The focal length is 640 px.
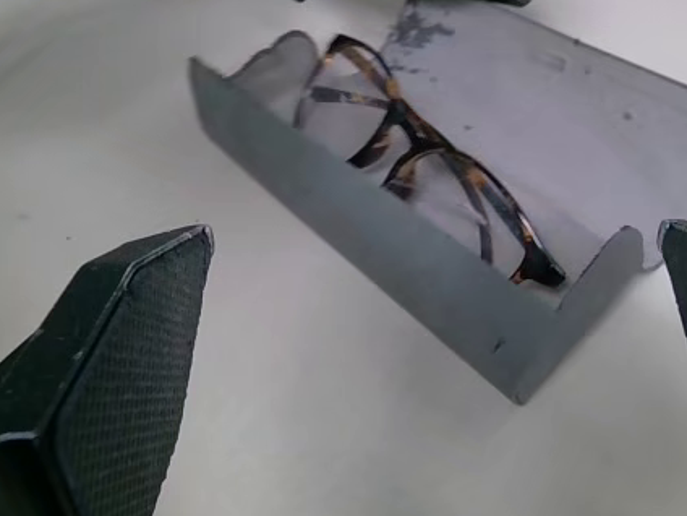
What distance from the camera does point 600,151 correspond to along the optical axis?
222 millimetres

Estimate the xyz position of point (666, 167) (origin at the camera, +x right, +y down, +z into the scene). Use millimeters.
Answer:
(110, -31, 211)

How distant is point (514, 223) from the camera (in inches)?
8.43

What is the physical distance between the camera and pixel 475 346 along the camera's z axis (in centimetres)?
18.1

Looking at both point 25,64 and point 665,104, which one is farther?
point 25,64

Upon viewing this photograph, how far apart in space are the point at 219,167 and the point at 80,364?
197 millimetres

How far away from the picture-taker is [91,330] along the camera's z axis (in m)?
0.067

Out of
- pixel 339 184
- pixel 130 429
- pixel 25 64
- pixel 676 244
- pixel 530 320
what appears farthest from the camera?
pixel 25 64

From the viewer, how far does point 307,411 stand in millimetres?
183

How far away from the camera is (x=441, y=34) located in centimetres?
26.3

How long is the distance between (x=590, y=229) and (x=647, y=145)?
3.6 cm

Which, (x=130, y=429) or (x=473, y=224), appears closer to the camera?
(x=130, y=429)

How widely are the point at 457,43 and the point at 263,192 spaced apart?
102 millimetres

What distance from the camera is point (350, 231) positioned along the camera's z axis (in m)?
0.209

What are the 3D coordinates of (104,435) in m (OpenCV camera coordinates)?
(-0.024, 0.018, 0.067)

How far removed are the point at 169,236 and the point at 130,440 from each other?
31 millimetres

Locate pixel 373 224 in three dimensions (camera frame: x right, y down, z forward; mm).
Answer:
(9, -10, 196)

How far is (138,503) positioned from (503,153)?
7.72 inches

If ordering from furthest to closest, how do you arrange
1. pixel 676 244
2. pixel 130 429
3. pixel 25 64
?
pixel 25 64, pixel 676 244, pixel 130 429

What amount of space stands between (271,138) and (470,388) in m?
0.107

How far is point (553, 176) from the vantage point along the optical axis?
229mm

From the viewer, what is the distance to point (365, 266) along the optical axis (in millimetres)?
211
